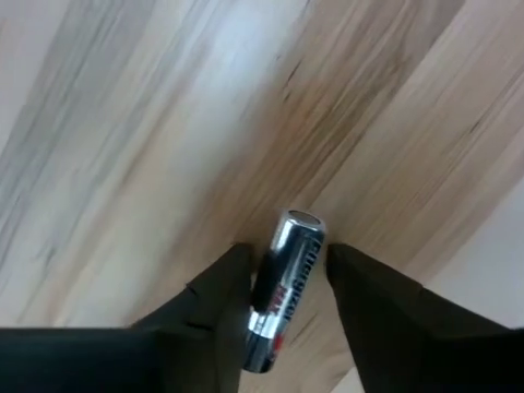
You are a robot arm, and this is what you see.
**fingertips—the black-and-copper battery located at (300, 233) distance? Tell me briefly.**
Distance from the fingertips to the black-and-copper battery: 23 millimeters.

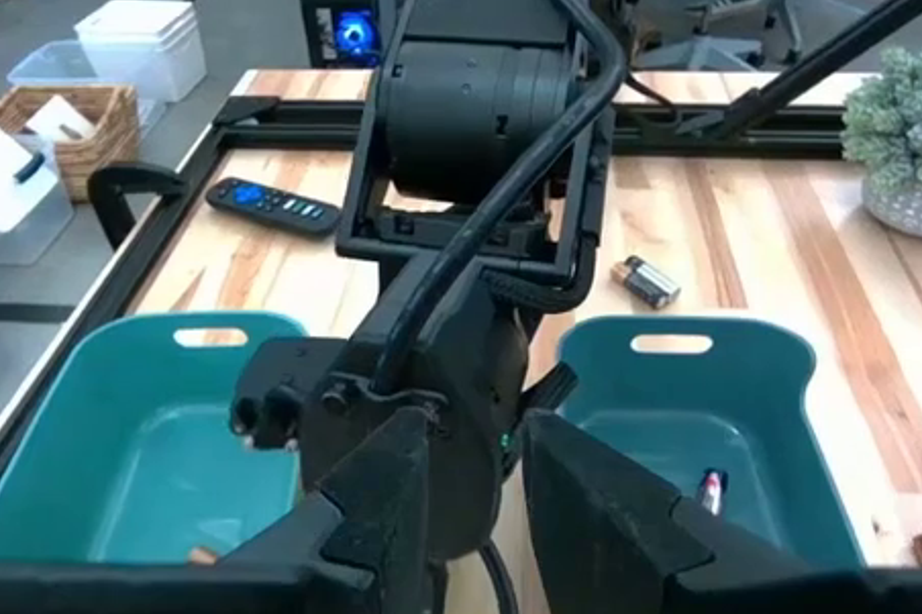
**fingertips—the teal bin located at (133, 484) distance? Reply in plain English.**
Distance from the fingertips to the teal bin located at (133, 484): 374 millimeters.

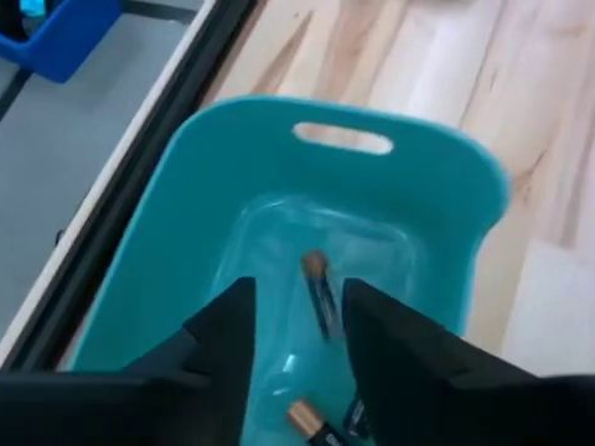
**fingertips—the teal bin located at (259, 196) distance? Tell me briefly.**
Distance from the fingertips to the teal bin: 143 millimeters.

